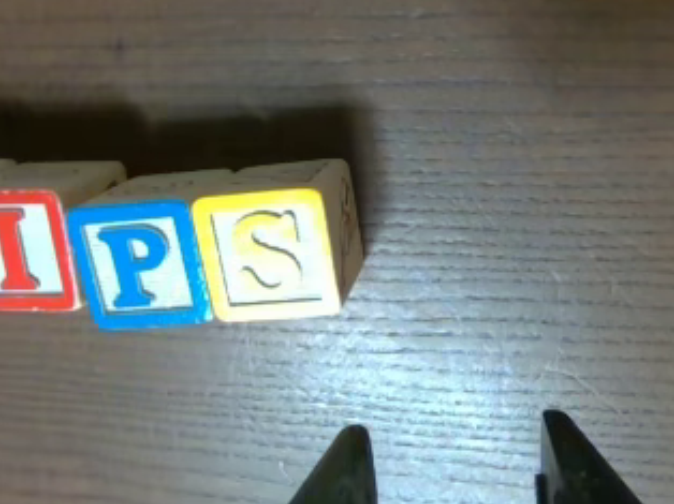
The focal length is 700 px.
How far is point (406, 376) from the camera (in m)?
0.194
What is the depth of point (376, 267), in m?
0.185
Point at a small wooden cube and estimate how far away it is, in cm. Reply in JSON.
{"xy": [277, 226], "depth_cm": 15.1}
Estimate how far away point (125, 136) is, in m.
0.181
